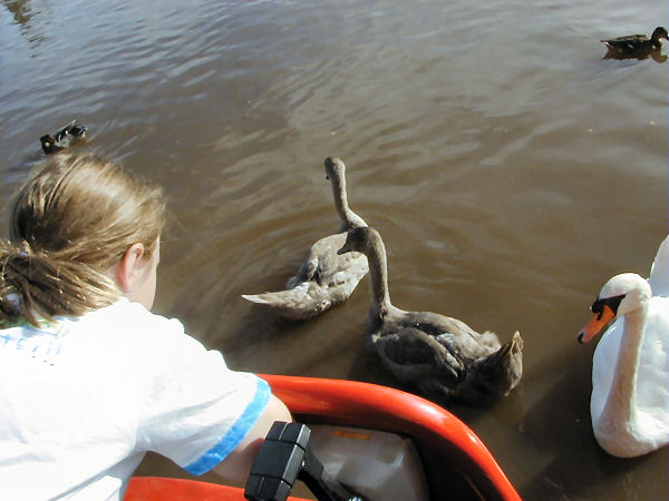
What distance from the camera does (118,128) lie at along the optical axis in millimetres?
8227

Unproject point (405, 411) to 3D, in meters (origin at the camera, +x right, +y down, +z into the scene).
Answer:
(0.28, 0.63, 2.17)

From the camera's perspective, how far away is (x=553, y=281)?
440 centimetres

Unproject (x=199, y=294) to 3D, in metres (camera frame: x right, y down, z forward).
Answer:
(-1.26, 0.41, 5.14)

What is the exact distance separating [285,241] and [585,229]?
277cm

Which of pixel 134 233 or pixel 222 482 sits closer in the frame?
pixel 134 233

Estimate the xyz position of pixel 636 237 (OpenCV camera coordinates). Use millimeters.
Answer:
(2513, -107, 4617)

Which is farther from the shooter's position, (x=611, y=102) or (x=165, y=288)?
(x=611, y=102)

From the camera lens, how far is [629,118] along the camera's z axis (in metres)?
5.93

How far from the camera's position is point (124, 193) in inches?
75.4

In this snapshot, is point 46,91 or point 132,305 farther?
point 46,91

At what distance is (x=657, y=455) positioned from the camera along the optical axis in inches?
125

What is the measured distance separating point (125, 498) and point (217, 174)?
4441 mm

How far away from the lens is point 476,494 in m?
2.17

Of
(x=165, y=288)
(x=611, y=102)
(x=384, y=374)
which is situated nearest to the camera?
(x=384, y=374)

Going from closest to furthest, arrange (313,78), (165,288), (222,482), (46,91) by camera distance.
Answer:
(222,482) < (165,288) < (313,78) < (46,91)

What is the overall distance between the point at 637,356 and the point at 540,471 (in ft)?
2.82

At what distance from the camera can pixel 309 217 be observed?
5879mm

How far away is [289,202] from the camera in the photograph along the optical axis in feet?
19.7

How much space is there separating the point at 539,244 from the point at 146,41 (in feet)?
30.2

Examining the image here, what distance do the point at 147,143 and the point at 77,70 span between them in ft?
13.2

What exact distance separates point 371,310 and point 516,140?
2873 millimetres

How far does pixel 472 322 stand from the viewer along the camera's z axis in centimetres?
430
